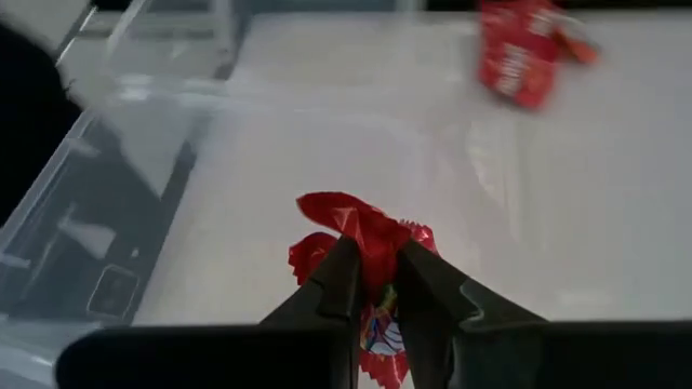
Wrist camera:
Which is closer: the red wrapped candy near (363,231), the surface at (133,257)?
red wrapped candy near (363,231)
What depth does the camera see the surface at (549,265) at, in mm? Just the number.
308
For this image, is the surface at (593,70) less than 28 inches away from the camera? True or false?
True.
